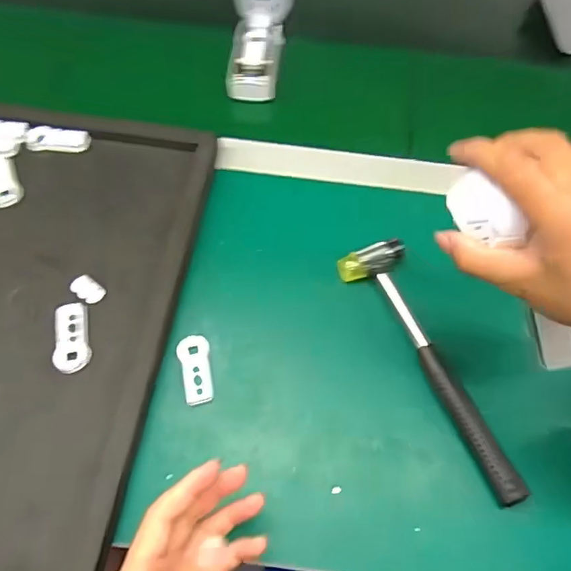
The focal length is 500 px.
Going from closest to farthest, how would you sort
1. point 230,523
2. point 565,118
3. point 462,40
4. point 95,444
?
point 230,523
point 95,444
point 565,118
point 462,40

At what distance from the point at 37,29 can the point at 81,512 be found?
71.3 cm

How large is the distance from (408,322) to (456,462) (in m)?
0.12

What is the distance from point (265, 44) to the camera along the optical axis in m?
0.56

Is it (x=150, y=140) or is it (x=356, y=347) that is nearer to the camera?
(x=356, y=347)

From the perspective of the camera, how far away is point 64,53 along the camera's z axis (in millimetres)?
804

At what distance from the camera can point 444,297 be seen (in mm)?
513

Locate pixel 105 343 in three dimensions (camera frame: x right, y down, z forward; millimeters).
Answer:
(-147, 48, 416)

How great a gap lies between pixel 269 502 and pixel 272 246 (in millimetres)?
224

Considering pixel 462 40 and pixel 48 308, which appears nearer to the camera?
pixel 48 308

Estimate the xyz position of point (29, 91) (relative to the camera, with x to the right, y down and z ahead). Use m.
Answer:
(-0.396, -0.301, 0.790)

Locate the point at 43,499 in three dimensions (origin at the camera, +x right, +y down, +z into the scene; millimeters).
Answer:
(-175, 155, 367)

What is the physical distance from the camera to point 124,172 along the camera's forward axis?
19.15 inches

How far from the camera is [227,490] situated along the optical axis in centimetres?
32.6

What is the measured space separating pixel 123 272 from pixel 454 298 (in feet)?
1.06

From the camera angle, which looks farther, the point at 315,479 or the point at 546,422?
the point at 546,422

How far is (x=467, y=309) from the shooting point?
1.648 ft

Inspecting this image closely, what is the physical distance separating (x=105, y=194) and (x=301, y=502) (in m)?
0.33

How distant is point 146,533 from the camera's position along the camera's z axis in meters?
0.28

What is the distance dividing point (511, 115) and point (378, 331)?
1.365 feet

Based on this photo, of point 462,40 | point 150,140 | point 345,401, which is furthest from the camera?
point 462,40

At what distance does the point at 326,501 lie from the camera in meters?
0.39

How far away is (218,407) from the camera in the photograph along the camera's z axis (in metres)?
0.41
